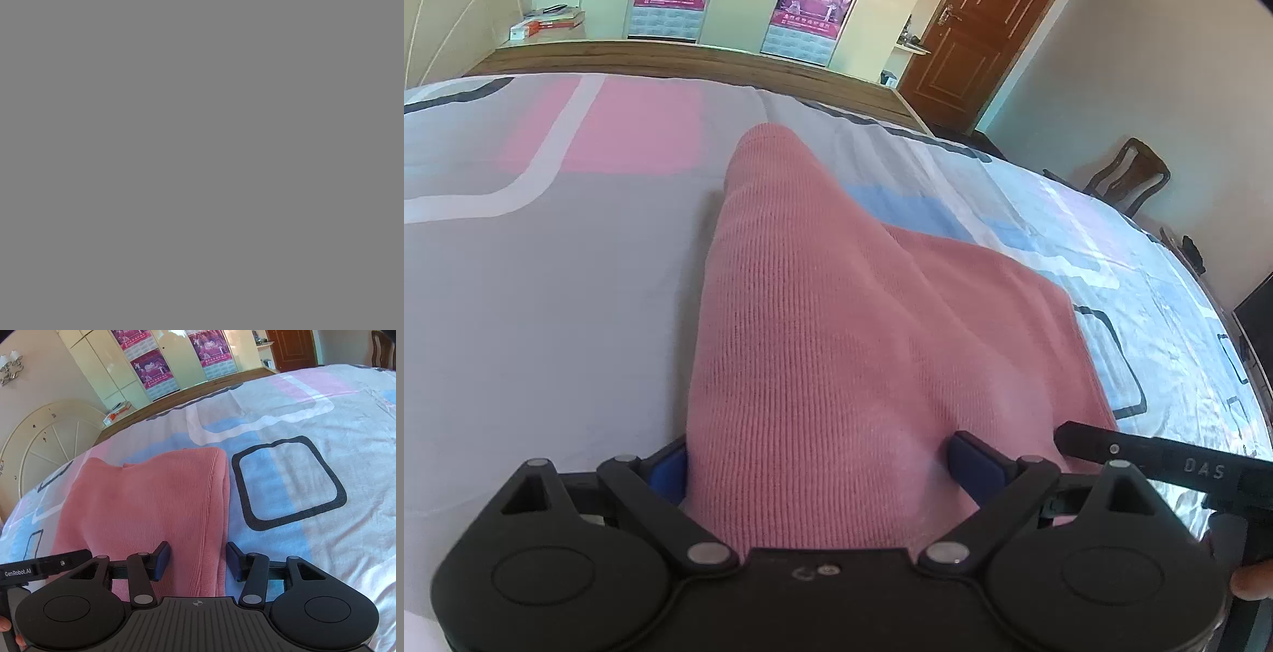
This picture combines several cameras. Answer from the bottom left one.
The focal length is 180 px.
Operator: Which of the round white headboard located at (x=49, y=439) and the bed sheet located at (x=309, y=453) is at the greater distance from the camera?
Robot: The round white headboard.
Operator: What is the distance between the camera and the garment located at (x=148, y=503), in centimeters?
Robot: 17.2 centimeters.
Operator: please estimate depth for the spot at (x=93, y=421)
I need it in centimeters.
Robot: 173.1 centimeters.
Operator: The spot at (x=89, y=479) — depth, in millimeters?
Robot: 222 millimeters.
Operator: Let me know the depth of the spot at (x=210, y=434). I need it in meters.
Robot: 0.270 meters.
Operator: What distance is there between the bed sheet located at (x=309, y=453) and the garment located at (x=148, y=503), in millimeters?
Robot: 185 millimeters.
